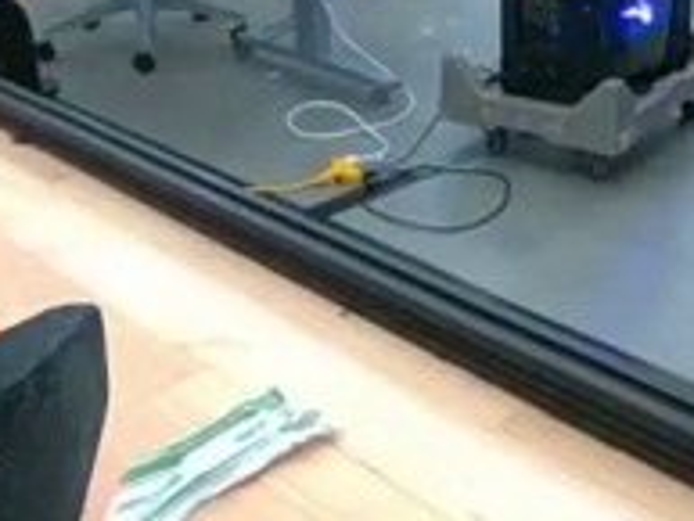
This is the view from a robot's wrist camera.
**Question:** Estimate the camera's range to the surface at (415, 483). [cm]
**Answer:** Roughly 38.2 cm from the viewpoint.

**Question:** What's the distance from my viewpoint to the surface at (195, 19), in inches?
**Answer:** 138.6 in from the camera.

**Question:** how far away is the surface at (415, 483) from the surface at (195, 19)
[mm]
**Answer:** Just about 3277 mm.

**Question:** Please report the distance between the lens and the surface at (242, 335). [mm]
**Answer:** Close to 477 mm.

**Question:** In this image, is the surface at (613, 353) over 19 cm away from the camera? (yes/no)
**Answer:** yes

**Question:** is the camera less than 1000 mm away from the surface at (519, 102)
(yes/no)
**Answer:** no

